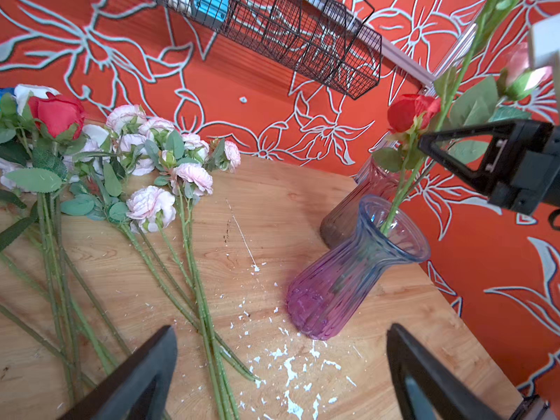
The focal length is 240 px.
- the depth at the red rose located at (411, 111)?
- 33.2 centimeters.
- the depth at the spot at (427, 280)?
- 68.4 centimeters.
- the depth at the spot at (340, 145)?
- 84.0 centimeters.
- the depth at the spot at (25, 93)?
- 30.4 centimeters.
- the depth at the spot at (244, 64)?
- 55.6 centimeters.
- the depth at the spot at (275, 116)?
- 67.6 centimeters.
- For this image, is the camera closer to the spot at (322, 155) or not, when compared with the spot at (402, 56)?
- No.
